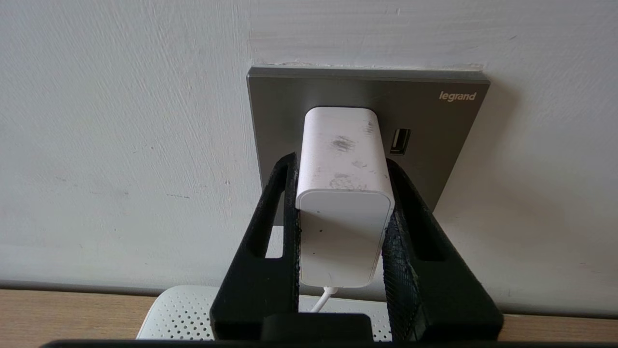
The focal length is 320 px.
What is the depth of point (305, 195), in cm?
9.3
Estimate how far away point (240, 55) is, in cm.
11.4
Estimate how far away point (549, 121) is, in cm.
12.6
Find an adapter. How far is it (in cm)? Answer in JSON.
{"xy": [344, 193], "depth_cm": 9.2}
